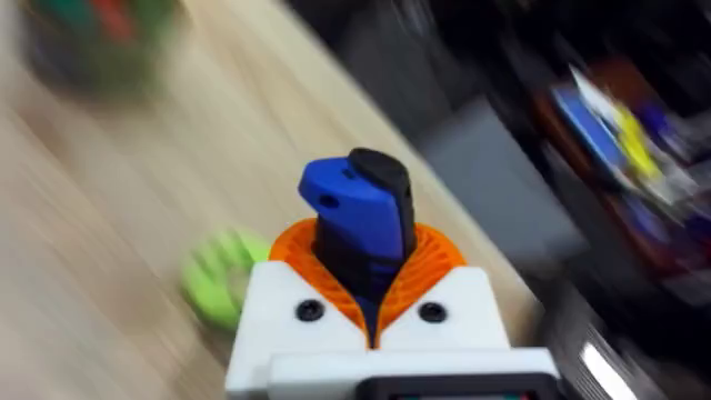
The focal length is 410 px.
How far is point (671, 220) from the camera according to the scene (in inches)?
53.53

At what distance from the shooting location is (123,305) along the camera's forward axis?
0.33m

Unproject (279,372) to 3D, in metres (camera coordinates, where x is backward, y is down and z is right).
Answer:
(-0.098, 0.043, -0.020)

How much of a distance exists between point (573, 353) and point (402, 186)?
511mm

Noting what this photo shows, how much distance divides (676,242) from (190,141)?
1.50 metres

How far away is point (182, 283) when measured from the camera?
0.36 metres

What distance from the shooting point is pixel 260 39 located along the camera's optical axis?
0.60 metres

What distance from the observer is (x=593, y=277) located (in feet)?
8.58

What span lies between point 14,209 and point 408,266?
340mm

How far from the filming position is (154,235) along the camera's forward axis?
0.37 meters

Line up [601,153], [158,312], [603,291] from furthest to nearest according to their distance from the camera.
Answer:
[603,291] → [601,153] → [158,312]

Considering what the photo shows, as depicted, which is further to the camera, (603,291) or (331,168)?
(603,291)

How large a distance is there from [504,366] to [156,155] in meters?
0.41

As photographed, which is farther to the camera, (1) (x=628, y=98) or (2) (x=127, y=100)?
(1) (x=628, y=98)

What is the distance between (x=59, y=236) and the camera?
0.33 meters

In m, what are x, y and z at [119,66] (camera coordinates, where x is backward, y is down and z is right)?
(-0.377, -0.119, -0.224)

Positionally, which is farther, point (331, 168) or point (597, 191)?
point (597, 191)

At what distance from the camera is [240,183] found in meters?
0.45

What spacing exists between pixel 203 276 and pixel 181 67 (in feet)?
0.90

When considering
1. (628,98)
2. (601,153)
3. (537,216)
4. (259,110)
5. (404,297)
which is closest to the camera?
(404,297)

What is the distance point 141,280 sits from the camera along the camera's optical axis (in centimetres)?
34.5

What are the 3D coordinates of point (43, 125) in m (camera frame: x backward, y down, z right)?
(-0.369, -0.063, -0.288)

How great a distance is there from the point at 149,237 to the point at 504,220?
1.40m
